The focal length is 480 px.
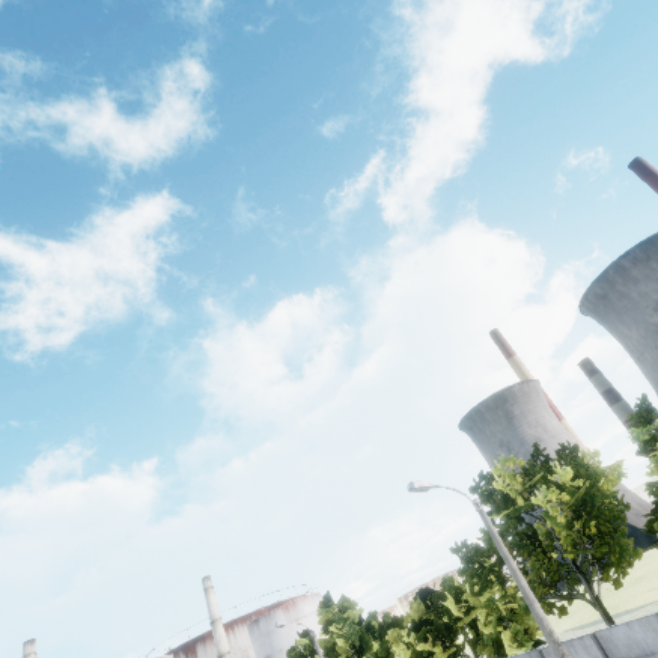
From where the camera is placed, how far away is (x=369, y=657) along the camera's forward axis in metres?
37.0

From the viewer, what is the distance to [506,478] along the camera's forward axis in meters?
21.0

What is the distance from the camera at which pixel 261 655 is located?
74824 mm

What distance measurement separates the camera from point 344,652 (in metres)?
36.7

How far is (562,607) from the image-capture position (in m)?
19.4

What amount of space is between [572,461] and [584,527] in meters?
3.69

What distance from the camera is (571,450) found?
21.6 metres

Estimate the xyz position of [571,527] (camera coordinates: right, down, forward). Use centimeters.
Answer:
(991, 816, 1894)

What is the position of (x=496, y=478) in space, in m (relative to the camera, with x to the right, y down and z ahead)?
(7.52, 6.74, 21.00)

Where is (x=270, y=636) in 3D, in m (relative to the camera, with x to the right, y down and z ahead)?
(-8.97, 48.54, 74.78)

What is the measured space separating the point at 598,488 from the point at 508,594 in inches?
230

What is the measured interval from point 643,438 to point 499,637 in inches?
670

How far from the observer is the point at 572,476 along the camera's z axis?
69.8 ft

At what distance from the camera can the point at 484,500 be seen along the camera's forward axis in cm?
2272

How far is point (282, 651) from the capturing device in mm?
73151
